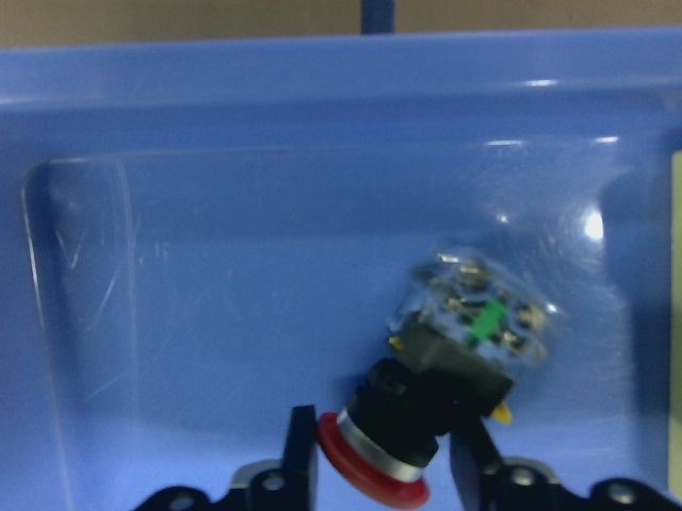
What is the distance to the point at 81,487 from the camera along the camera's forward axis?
16.6cm

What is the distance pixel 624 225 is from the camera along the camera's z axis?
0.156 metres

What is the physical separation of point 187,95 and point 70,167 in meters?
0.052

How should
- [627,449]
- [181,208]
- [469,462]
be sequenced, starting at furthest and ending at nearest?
[627,449] > [181,208] > [469,462]

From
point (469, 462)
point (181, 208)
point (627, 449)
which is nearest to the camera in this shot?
point (469, 462)

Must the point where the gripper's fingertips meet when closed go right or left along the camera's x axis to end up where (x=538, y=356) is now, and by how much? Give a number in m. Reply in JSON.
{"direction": "right", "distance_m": 0.048}

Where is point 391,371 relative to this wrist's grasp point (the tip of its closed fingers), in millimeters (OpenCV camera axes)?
(1, -25, -21)

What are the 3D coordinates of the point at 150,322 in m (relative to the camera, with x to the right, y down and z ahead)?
(-0.062, 0.021, 0.157)

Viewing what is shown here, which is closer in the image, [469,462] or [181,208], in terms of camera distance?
[469,462]

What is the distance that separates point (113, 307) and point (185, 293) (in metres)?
0.023

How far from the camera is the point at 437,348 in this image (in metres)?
0.137

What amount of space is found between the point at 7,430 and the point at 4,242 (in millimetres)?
56

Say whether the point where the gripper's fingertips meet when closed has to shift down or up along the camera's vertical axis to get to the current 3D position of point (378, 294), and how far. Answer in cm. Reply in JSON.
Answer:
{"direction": "up", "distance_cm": 4.6}

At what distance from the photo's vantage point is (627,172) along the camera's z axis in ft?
0.499

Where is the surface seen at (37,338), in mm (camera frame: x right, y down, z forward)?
(-96, 25, 155)

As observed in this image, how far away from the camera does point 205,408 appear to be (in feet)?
0.535

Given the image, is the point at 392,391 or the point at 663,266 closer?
the point at 392,391

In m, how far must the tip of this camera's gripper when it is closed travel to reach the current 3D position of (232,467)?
0.052

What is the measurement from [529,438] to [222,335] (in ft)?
0.358

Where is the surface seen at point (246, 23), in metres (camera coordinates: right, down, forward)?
(-0.028, -0.068, 0.143)

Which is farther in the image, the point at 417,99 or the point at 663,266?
the point at 663,266

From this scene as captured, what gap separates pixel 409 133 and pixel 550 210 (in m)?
0.051

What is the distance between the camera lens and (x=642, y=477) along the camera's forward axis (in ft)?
0.568

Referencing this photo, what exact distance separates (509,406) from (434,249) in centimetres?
6.0

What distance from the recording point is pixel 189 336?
0.521 feet

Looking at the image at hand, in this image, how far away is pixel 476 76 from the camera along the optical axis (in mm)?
121

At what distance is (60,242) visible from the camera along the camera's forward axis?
0.151 metres
